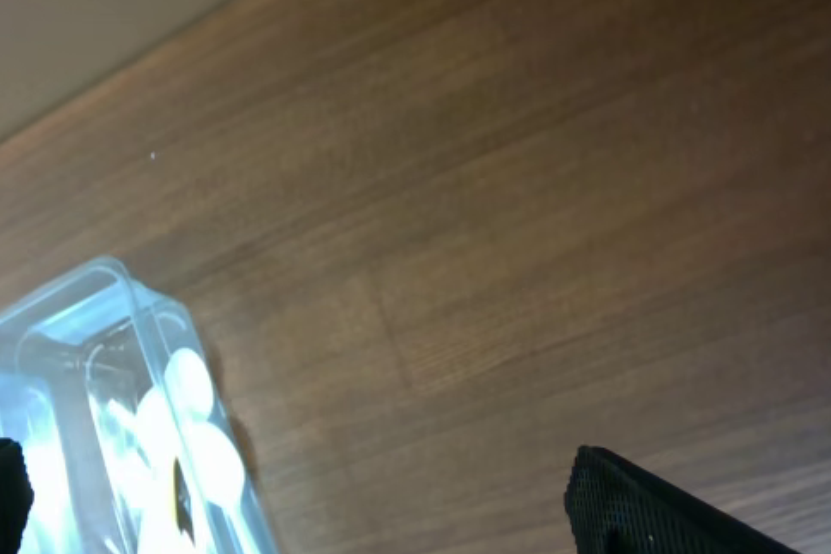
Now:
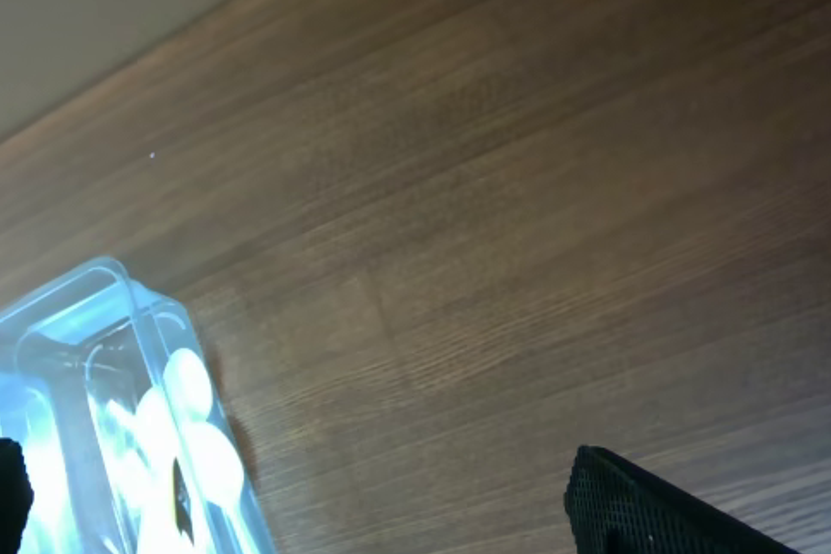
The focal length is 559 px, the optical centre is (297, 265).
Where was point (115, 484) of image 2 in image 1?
[116, 484]
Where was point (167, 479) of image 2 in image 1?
[168, 479]
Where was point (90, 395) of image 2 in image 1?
[91, 395]
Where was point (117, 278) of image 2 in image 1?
[118, 278]
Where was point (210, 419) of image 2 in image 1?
[211, 419]
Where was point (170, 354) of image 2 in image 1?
[171, 354]
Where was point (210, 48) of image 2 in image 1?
[211, 49]
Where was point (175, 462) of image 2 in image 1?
[176, 462]
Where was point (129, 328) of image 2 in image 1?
[130, 328]
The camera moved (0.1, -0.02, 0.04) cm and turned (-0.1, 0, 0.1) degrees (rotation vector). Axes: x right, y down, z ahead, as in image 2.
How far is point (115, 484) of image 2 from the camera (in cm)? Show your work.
Same point in image 1: (116, 484)
Lens distortion: small
Corrected for the turn = (116, 484) rotated by (0.1, 0, -0.1) degrees = (117, 483)
Shift in x = 117 - 115 = 2 px, too small to triangulate
Estimated depth ≈ 43.5 cm
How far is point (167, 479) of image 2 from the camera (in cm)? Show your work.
Same point in image 1: (168, 479)
Lens distortion: small
Corrected for the turn = (168, 479) rotated by (0.1, 0, -0.1) degrees = (168, 478)
Shift in x = 168 - 167 = 1 px, too small to triangulate
Estimated depth ≈ 42.3 cm
